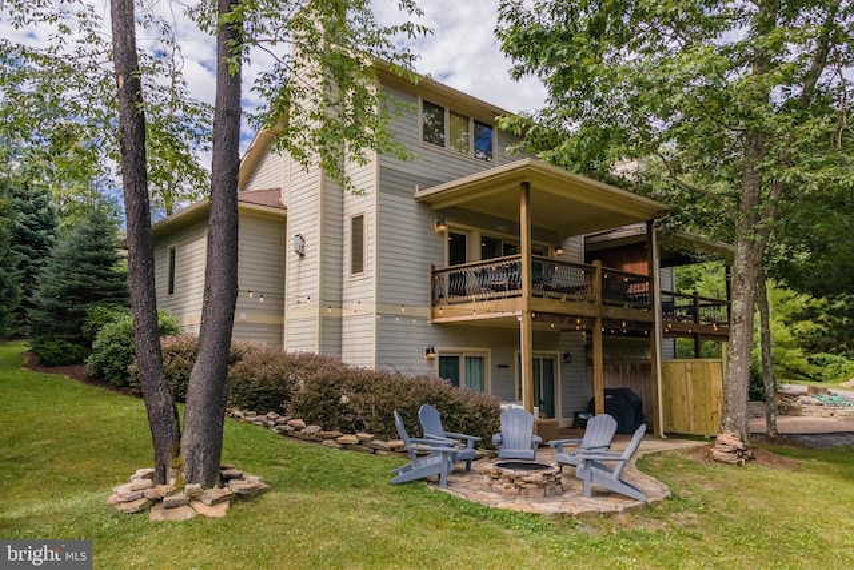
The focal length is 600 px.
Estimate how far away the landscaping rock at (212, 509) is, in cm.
570.3
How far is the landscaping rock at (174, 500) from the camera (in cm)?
567.6
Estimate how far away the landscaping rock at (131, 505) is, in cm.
568.8
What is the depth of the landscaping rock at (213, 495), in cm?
586.3
